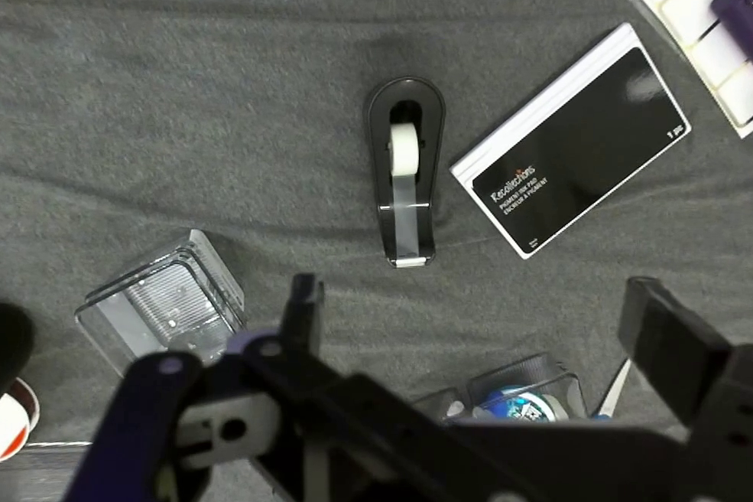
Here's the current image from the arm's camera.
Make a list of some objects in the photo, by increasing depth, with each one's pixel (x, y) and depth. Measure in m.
1. tape roll: [404, 148], 0.454 m
2. black tape dispenser: [405, 116], 0.457 m
3. clear plastic container: [181, 295], 0.526 m
4. tape roll: [509, 402], 0.602 m
5. clear plastic container: [537, 387], 0.620 m
6. clear plastic container: [443, 405], 0.629 m
7. scissors: [606, 410], 0.672 m

